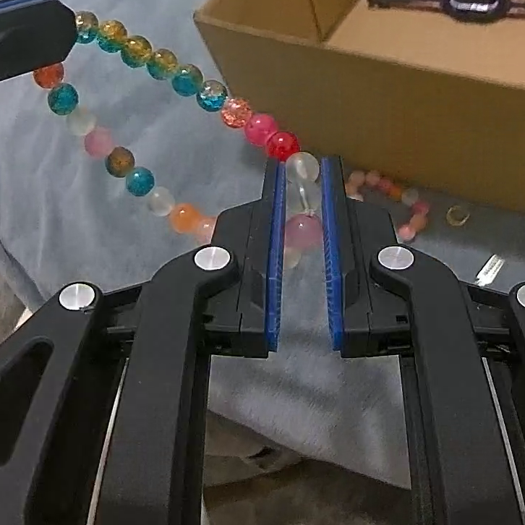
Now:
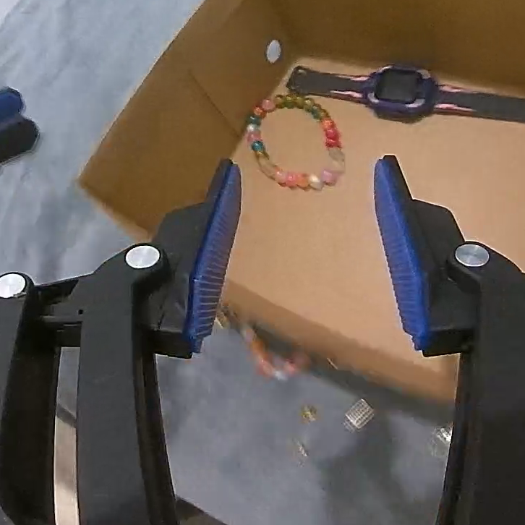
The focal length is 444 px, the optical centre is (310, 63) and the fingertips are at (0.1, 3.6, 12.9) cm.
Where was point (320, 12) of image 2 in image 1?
out of view
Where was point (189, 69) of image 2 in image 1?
out of view
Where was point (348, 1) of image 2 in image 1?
out of view
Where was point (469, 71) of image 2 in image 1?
out of view
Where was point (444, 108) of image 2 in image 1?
[515, 12]
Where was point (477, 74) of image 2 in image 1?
out of view
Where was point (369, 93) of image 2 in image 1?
out of view
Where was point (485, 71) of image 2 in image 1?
out of view
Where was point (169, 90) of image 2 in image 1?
out of view
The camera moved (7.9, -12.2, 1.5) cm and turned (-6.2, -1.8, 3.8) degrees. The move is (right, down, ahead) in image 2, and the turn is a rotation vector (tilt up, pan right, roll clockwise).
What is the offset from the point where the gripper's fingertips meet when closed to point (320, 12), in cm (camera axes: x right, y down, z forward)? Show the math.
Match in image 1: out of view, so can't triangulate
Depth by eye ~ 35.2 cm
Right of the camera = (x - centre x) * depth / focal length = (320 - 310) * 35.2 / 444 = 0.8 cm
Down from the camera = (y - centre y) * depth / focal length = (12 - 63) * 35.2 / 444 = -4.0 cm
Offset = (right, down, depth) - fingertips = (0.8, -4.0, 35.2) - (0.1, 3.6, 12.9) = (0.7, -7.6, 22.3) cm
Between the fingers? no
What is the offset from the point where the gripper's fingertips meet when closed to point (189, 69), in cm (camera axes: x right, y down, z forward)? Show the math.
Match in image 1: out of view, so can't triangulate
Depth by eye ~ 30.8 cm
Right of the camera ~ -8.6 cm
Down from the camera ~ 0.4 cm
Offset = (right, down, depth) - fingertips = (-8.6, 0.4, 30.8) - (0.1, 3.6, 12.9) = (-8.7, -3.2, 17.9) cm
Between the fingers? no
